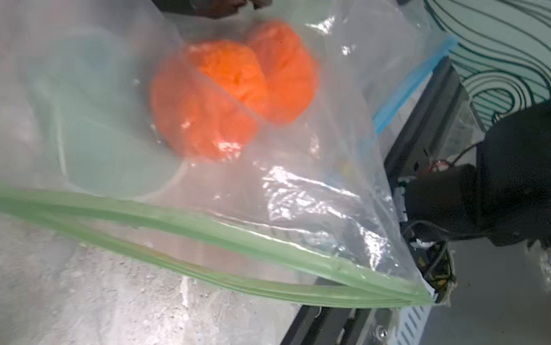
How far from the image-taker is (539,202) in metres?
0.306

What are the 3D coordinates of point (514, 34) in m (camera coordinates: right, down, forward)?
(0.296, -0.161, 0.574)

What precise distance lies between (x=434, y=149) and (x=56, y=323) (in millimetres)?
465

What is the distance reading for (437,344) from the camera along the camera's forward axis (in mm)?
387

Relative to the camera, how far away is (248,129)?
0.731 feet

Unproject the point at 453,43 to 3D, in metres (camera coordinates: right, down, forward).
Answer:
(0.235, -0.163, 0.594)

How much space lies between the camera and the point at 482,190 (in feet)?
1.118

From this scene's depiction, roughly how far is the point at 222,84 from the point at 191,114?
0.081 ft

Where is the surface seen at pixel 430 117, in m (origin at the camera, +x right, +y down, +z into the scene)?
(0.185, -0.061, 0.517)

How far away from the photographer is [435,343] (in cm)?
38.4

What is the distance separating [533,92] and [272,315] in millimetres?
524

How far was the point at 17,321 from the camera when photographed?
5.45 inches

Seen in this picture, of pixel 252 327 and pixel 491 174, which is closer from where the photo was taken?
pixel 252 327

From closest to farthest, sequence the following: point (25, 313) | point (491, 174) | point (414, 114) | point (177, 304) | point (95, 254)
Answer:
point (25, 313)
point (95, 254)
point (177, 304)
point (491, 174)
point (414, 114)

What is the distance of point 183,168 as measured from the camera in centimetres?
23.0

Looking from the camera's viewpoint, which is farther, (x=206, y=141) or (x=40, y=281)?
(x=206, y=141)

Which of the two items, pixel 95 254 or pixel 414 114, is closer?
pixel 95 254

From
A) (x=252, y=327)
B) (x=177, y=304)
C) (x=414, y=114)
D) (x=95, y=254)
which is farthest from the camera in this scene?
(x=414, y=114)

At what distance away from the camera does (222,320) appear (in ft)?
0.724

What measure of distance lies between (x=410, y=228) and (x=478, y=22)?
1.115ft

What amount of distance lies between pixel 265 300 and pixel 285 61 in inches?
6.06

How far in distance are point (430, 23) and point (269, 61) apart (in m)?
0.435

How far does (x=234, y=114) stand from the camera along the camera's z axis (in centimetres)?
21.4
